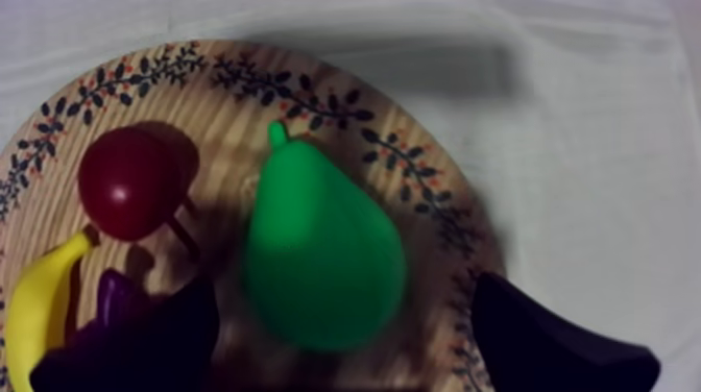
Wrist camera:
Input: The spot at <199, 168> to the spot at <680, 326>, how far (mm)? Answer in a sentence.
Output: The distance from the spot at <199, 168> to the spot at <680, 326> is 324 mm.
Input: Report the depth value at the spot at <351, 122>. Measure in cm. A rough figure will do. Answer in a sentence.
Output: The camera sees the spot at <351, 122> at a depth of 17 cm.
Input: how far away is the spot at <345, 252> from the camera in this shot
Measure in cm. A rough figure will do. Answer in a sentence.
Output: The depth of the spot at <345, 252> is 13 cm.
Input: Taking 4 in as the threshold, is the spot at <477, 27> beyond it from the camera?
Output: yes
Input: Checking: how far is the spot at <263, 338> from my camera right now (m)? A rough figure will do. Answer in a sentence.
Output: In this image, the depth of the spot at <263, 338> is roughly 0.18 m.
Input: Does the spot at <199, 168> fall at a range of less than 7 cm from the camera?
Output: no
